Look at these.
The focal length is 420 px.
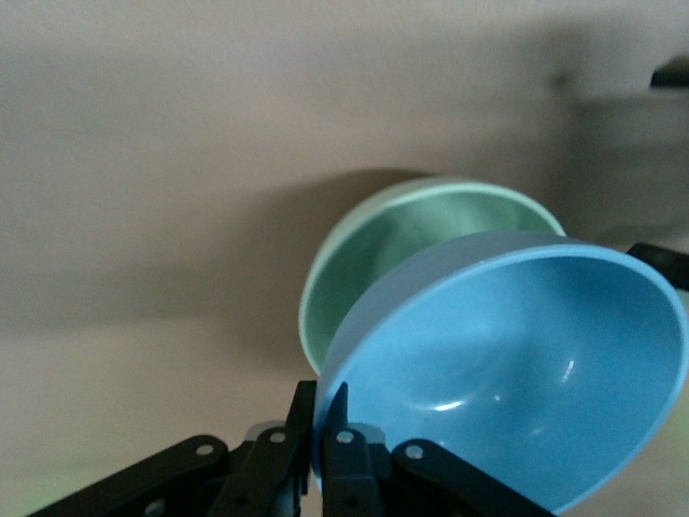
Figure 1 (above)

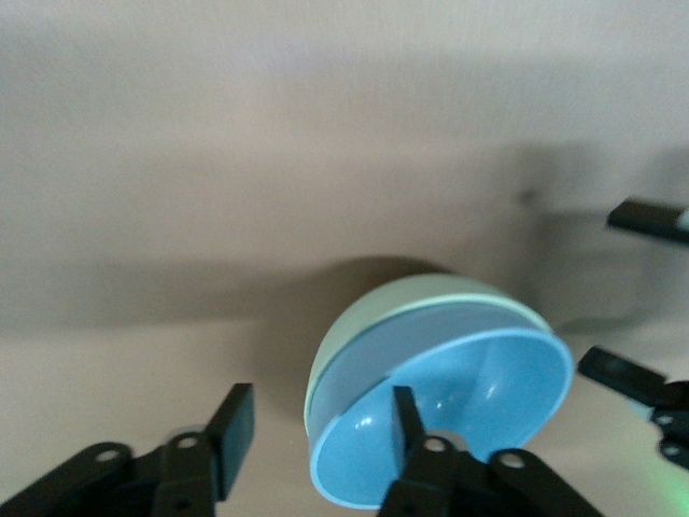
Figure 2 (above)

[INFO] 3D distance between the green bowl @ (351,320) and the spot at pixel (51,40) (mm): 168
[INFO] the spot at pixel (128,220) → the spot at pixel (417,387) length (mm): 185
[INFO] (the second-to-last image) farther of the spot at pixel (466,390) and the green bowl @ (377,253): green bowl @ (377,253)
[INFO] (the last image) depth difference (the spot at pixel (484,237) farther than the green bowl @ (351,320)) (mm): 37
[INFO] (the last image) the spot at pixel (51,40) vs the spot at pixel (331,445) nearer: spot at pixel (51,40)
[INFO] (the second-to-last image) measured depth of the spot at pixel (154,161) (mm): 196
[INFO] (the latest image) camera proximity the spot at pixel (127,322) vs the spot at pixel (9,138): spot at pixel (9,138)
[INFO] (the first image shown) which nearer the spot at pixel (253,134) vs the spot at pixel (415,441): spot at pixel (415,441)
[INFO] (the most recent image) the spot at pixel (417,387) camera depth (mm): 255
